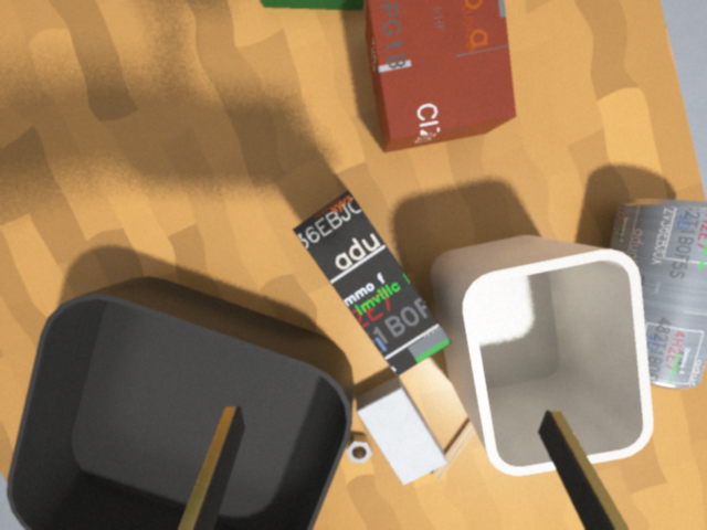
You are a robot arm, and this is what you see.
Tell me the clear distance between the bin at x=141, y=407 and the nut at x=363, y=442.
0.012 m
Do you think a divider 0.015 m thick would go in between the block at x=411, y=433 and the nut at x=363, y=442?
no
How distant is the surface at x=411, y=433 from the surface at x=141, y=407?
0.230 m
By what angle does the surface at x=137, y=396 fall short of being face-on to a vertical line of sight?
0°
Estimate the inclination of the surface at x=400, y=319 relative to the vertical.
90°
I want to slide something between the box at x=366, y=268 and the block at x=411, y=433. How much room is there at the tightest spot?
0.033 m
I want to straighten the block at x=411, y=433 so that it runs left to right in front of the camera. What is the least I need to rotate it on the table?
59°
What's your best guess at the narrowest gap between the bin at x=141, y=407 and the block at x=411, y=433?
0.005 m
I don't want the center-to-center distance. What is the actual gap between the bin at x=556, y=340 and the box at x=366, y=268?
0.004 m
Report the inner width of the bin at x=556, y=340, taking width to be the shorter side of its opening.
0.085 m
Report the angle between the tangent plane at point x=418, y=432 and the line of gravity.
89°
